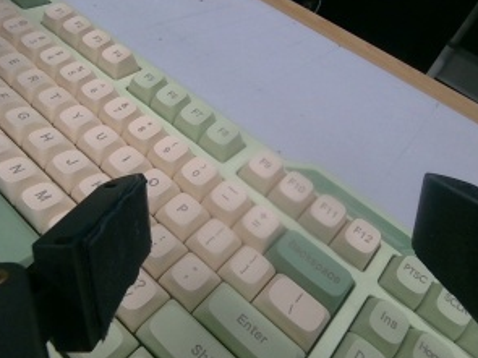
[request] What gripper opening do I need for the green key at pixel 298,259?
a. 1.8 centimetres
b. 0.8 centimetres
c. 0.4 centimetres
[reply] a
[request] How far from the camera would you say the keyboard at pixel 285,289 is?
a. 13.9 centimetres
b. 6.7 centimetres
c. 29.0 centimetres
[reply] a
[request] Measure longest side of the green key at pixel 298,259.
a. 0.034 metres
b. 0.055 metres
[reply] a
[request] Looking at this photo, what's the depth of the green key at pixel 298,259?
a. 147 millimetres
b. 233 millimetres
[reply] a
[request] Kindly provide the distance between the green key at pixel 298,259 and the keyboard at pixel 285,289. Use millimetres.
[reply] 14 millimetres
